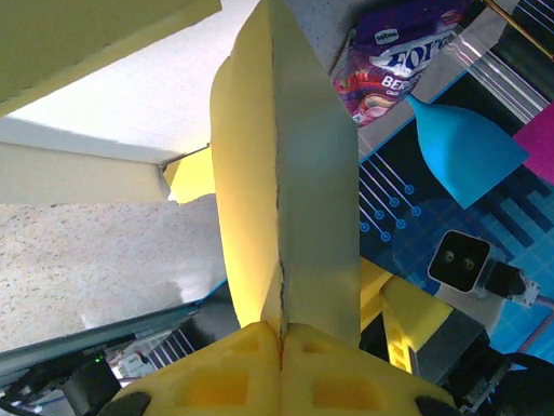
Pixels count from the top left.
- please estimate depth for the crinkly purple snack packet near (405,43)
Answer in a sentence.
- The range from the camera to the crinkly purple snack packet near (405,43) is 0.333 m.
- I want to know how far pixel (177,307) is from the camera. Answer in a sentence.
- The z-distance from the camera to pixel (177,307) is 0.741 m.
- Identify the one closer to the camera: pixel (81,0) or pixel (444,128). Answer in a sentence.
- From the camera's viewpoint, the closer of pixel (81,0) and pixel (444,128) is pixel (81,0).
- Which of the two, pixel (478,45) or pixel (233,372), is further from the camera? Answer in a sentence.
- When pixel (478,45) and pixel (233,372) are compared by camera distance, the farther is pixel (478,45).
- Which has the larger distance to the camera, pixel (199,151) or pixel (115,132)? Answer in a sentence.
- In this photo, of pixel (199,151) and pixel (115,132), the more distant one is pixel (199,151).
